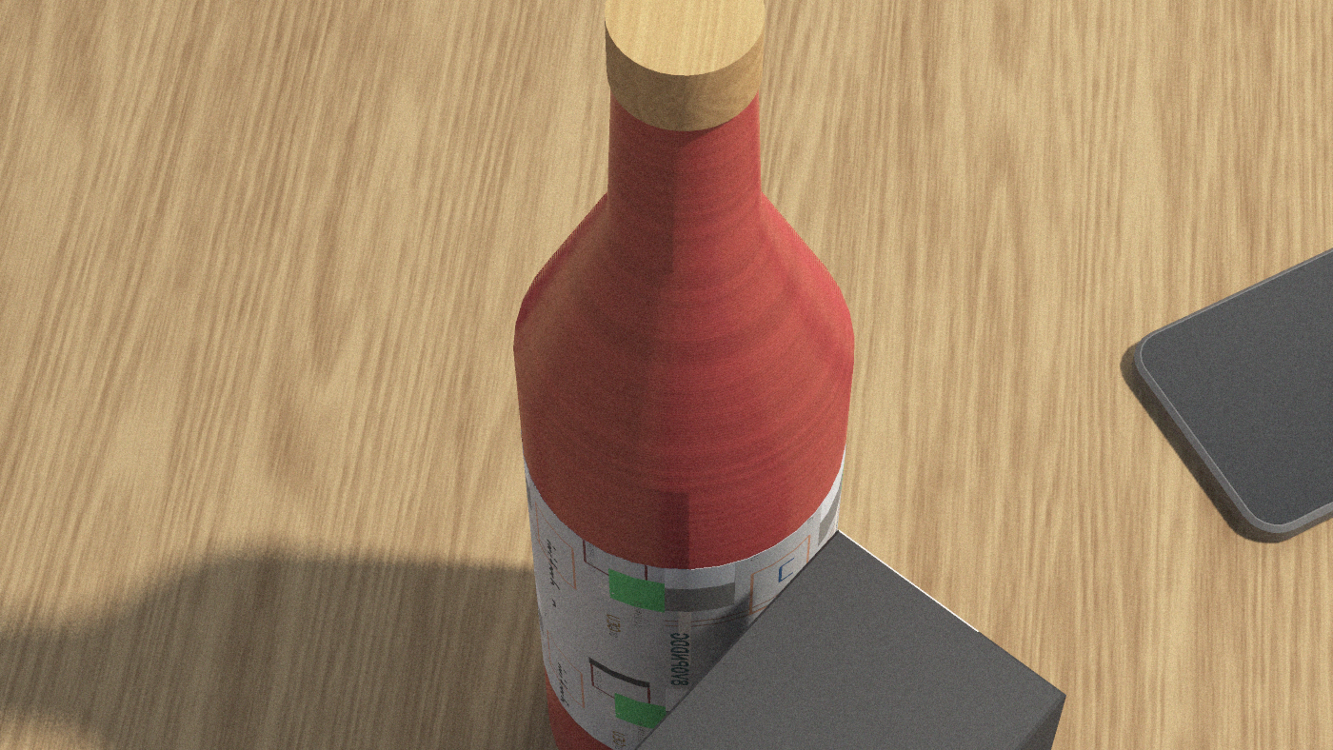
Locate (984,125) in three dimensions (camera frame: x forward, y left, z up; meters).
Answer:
(0.869, -0.102, 0.080)

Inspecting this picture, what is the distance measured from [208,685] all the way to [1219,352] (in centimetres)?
31.2

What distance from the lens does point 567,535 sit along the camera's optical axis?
62.6 cm

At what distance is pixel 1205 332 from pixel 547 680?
0.233m

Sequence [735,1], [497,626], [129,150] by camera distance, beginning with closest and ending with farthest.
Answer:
[735,1], [497,626], [129,150]

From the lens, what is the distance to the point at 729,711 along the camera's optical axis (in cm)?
58.4

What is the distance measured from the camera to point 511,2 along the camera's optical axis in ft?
2.942

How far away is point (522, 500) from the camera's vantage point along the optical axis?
2.618ft

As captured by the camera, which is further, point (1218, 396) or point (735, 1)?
point (1218, 396)

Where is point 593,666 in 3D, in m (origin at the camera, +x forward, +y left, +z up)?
(0.676, 0.018, -0.072)

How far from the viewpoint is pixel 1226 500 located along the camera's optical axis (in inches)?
31.21

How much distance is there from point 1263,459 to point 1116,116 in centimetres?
13.5

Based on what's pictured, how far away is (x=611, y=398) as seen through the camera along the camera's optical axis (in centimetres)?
57.7

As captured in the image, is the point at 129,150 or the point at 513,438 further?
the point at 129,150

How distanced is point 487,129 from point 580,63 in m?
0.040

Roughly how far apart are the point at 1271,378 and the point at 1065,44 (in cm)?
14.2

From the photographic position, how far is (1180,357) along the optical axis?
813mm

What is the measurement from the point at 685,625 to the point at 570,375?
0.087m

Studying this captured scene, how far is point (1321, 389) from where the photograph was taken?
80.7 centimetres

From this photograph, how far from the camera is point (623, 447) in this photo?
0.583 m

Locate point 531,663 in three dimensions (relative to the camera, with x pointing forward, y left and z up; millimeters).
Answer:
(770, 38, -82)

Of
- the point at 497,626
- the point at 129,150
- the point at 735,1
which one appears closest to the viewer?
the point at 735,1

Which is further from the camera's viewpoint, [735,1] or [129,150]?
[129,150]
